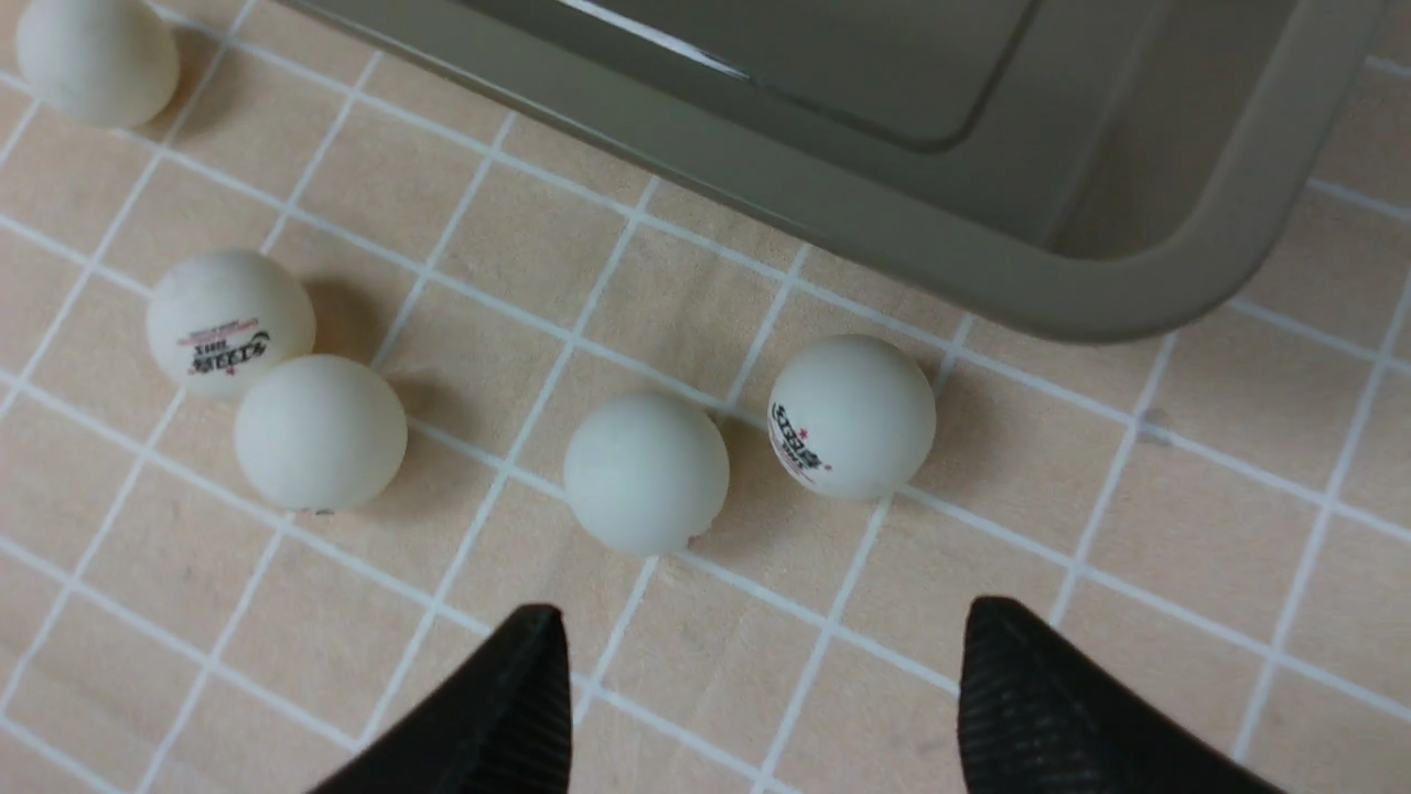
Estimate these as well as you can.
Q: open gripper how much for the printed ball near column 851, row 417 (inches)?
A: About 1.5 in, judging by the image.
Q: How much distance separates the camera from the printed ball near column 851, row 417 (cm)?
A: It's 22.2 cm away.
